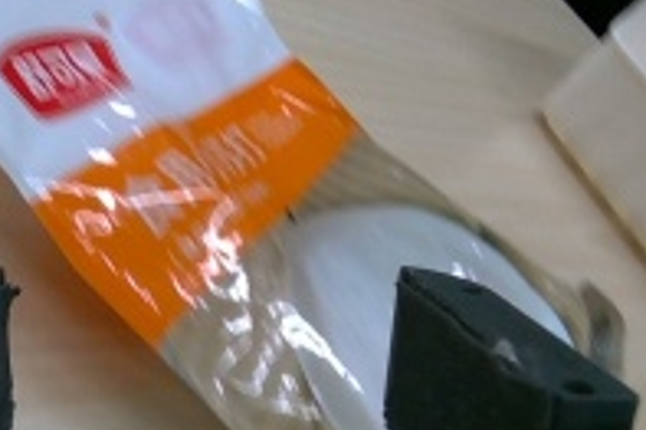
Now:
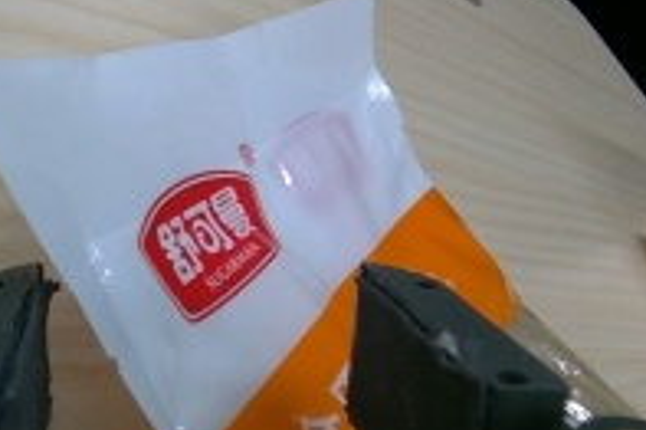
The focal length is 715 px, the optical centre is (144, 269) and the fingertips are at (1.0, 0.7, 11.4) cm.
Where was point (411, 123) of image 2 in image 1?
[282, 14]
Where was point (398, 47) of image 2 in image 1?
out of view
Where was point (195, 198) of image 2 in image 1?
[49, 44]
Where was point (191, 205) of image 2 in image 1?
[46, 48]
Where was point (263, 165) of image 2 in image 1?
[118, 29]
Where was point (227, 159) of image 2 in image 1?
[82, 22]
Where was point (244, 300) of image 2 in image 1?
[93, 115]
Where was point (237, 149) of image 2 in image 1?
[92, 15]
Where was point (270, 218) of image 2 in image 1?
[123, 65]
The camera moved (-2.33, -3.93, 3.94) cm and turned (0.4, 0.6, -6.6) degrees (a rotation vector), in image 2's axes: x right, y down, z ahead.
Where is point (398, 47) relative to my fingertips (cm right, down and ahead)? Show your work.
In image 1: out of view, so can't triangulate
Depth: about 29.7 cm
Right of the camera = (x - centre x) * depth / focal length = (398 - 144) * 29.7 / 715 = 10.6 cm
Down from the camera = (y - centre y) * depth / focal length = (47 - 269) * 29.7 / 715 = -9.2 cm
Offset = (right, down, depth) - fingertips = (10.6, -9.2, 29.7) - (1.0, 0.7, 11.4) = (9.6, -9.9, 18.3) cm
If I closed now, would that point be between the fingertips? no
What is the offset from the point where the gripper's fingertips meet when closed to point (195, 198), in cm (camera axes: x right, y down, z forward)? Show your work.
In image 1: (49, 44)
Lens distortion: small
Without the rotation = (49, 44) rotated by (-0.4, -0.6, 6.6) degrees = (68, 39)
Parallax in y = 39 - 198 = -159 px
Pixels from centre = 39 - 269 = -230 px
Depth = (focal length * move down - pixels from centre * move ahead) / parallax = (715 * (-3.93) - (-230) * 3.94) / (-159) = (-2809.95 - (-906.2)) / (-159) = -1903.75 / (-159) = 12.0 cm
Right of the camera = (x - centre x) * depth / focal length = (195 - 144) * 12.0 / 715 = 0.9 cm
Down from the camera = (y - centre y) * depth / focal length = (198 - 269) * 12.0 / 715 = -1.2 cm
Offset = (right, down, depth) - fingertips = (0.9, -1.2, 12.0) - (1.0, 0.7, 11.4) = (-0.1, -1.9, 0.6) cm
If I closed now, would that point be between the fingertips? maybe
